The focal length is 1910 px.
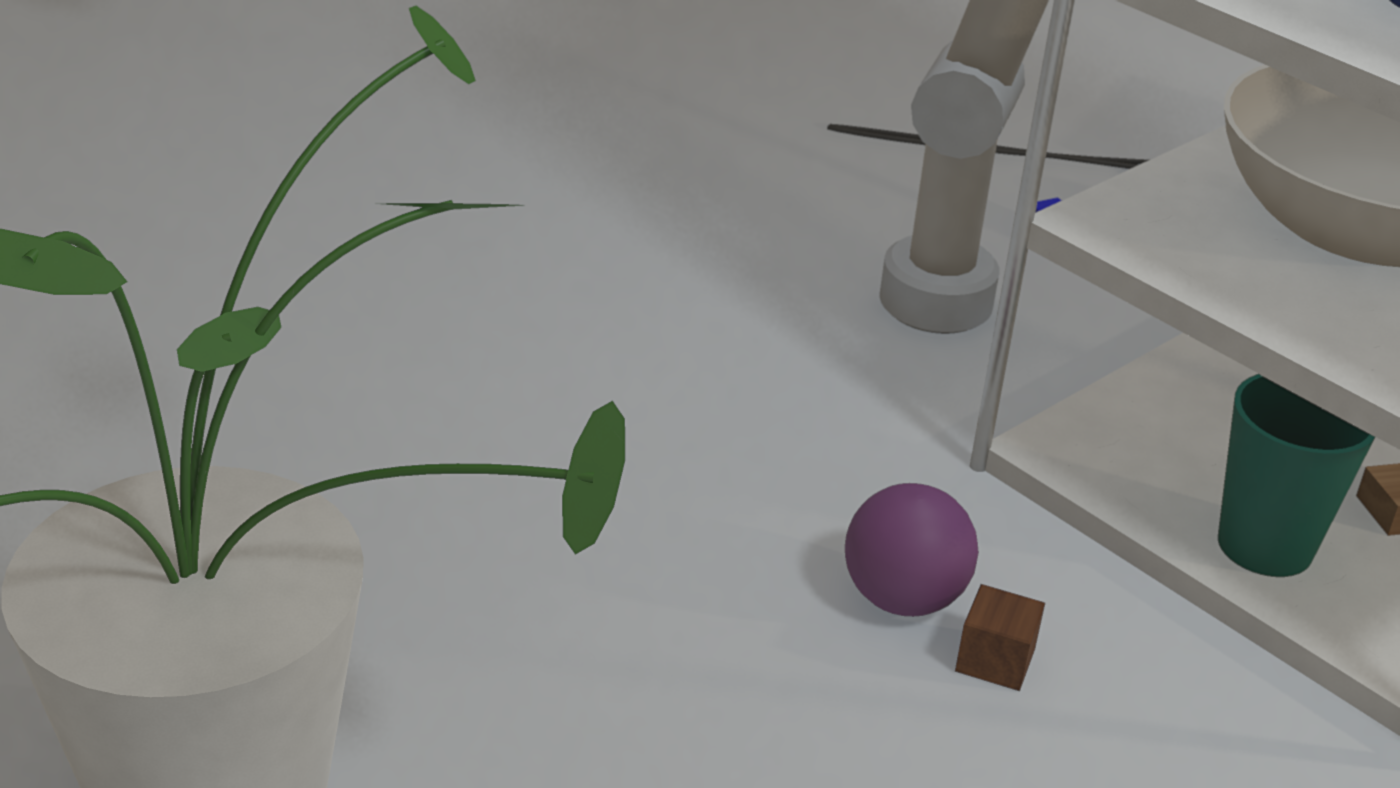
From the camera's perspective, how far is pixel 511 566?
97.7cm

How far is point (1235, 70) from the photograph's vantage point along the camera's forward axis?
1524mm

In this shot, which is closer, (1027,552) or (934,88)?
(1027,552)

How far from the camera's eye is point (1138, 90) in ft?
4.865

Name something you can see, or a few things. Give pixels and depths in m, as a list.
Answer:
- ball [911,549]: 0.923 m
- block [999,637]: 0.911 m

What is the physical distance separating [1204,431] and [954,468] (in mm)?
147

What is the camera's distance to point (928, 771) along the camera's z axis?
878mm

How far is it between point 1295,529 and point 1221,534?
0.150ft

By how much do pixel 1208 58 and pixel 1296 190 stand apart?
2.152 feet

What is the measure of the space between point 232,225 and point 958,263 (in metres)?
0.466

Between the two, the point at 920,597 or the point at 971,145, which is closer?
the point at 920,597

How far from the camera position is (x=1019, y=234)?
3.213 ft

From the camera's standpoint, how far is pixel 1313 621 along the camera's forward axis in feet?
3.142

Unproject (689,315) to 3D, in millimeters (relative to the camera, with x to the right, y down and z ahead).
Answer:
(-6, -49, 1181)

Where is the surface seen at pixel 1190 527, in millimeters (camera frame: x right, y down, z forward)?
(260, 71, 1014)

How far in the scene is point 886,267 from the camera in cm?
118.3

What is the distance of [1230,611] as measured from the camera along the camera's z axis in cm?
96.9

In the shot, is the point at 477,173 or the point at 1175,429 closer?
the point at 1175,429
